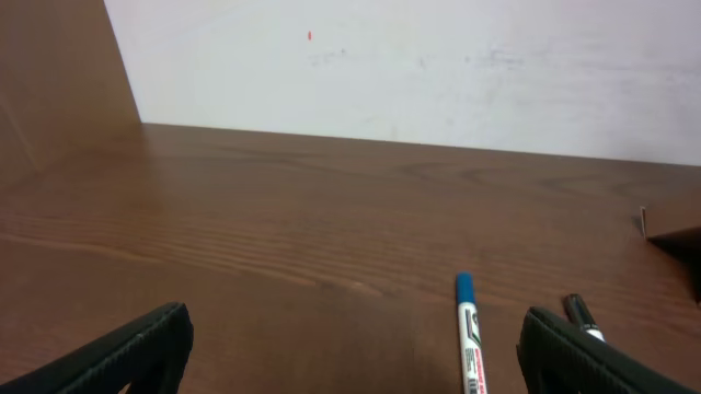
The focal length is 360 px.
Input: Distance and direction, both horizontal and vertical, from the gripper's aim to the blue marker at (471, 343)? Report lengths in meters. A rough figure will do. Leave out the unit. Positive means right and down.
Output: +0.09, +0.14
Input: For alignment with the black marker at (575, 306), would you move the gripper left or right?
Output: right
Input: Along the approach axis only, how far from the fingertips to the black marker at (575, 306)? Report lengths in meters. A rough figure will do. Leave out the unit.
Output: 0.16
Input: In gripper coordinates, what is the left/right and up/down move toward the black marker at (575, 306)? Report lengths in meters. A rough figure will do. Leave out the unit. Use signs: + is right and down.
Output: +0.19, +0.14
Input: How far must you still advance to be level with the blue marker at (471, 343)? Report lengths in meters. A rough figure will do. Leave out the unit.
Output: 0.12
